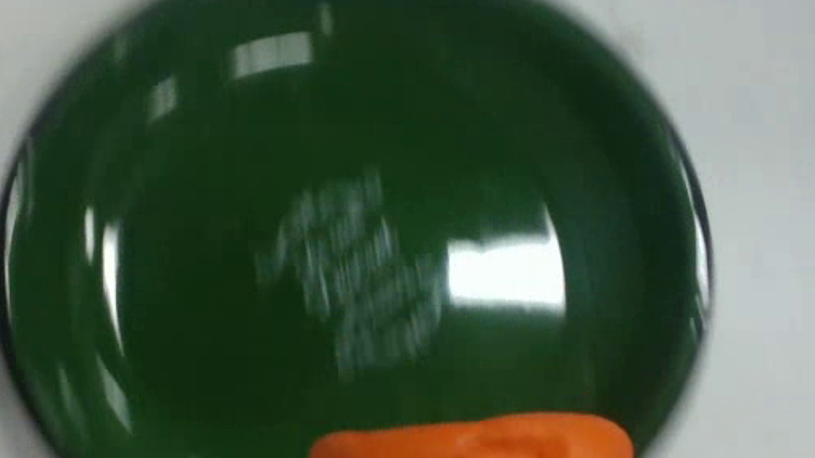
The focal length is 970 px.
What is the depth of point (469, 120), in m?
0.347
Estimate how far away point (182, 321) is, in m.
0.331
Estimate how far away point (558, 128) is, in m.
0.347
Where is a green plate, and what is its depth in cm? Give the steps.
Location: (308, 208)
Opposite edges: (3, 342), (677, 140)
Apparent span = √((677 - 3)² + (342 - 140)²) = 704 px
Physical span ≈ 24.0 cm
Depth = focal length · physical span / apparent span = 970 · 24.0 / 704 = 33.1 cm
